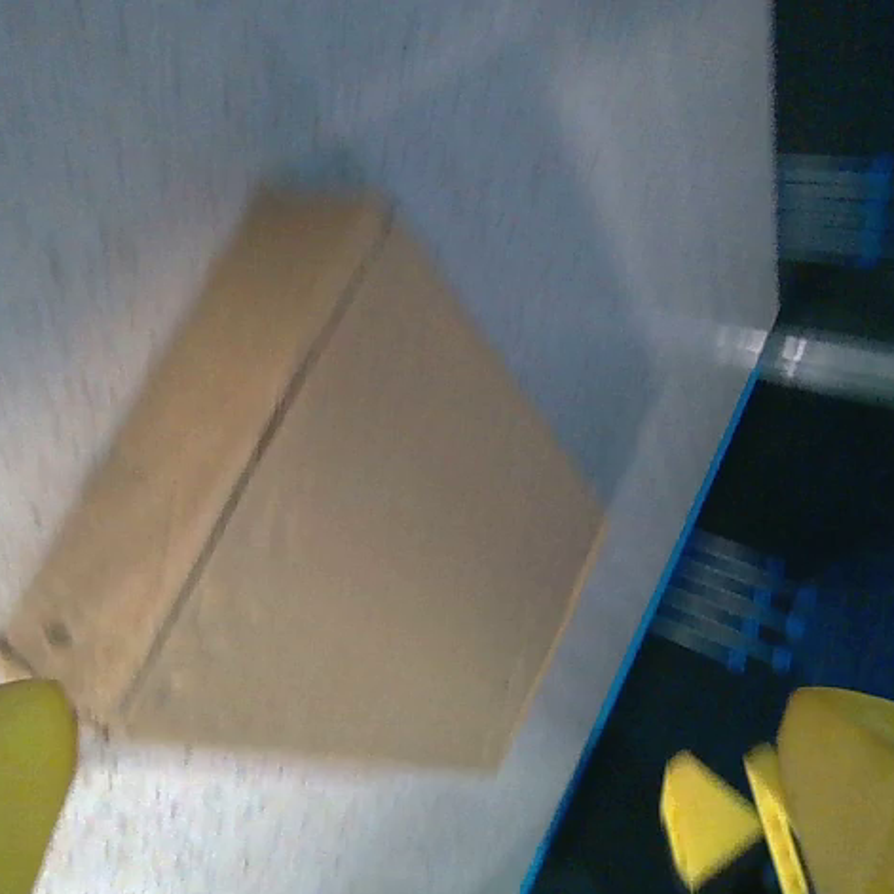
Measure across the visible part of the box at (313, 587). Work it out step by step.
True size ≈ 15.6 cm
Endpoints: (223, 746), (466, 319)
Size in the image = √((466 - 223)² + (746 - 319)²) = 491 px
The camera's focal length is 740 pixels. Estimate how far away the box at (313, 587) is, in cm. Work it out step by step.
Depth = focal length · true size / size in the image = 740 · 15.6 / 491 = 23.5 cm
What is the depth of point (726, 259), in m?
0.64
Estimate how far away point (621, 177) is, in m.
0.43
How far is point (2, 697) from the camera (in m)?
0.08
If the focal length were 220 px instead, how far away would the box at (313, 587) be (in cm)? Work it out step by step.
Depth = focal length · true size / size in the image = 220 · 15.6 / 491 = 7.0 cm
